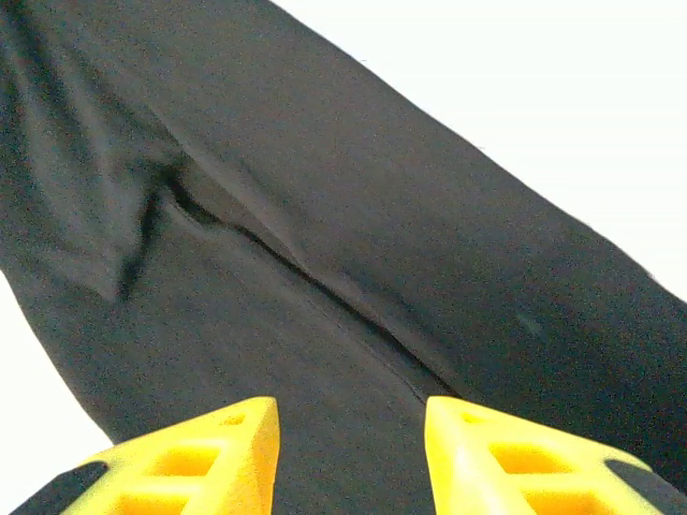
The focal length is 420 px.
viewer distance to the cloth @ (322,279) (millimeters):
243
viewer distance to pixel (198,200) (millimeters):
277
pixel (70,377) distance from lens (millimeters):
253
pixel (26,426) vs pixel (375,445) nearer camera:
pixel (375,445)
